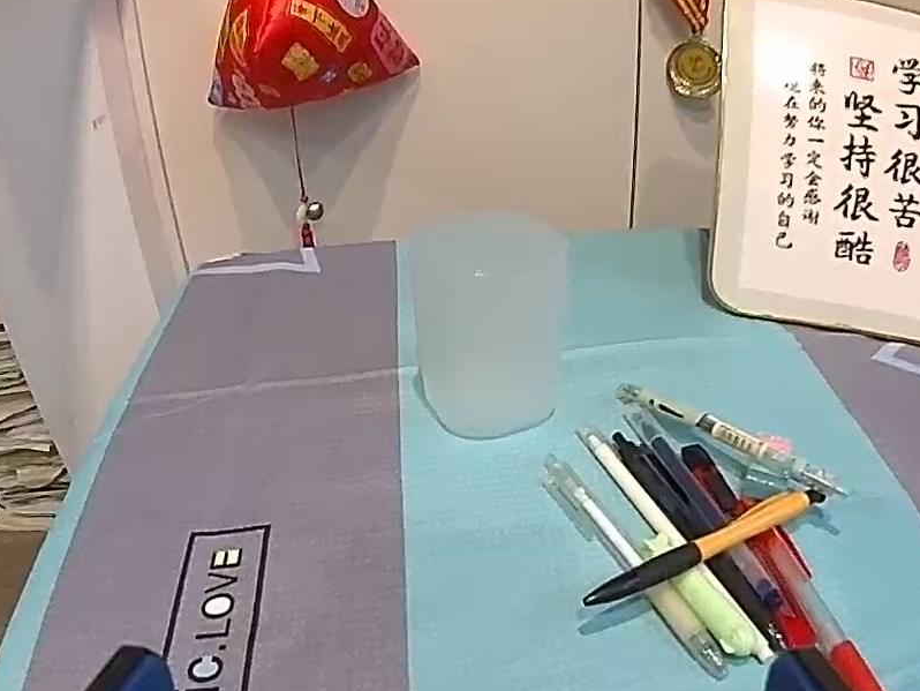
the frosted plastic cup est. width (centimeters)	7.1
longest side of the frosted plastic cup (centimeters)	11.2
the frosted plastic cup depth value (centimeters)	29.9
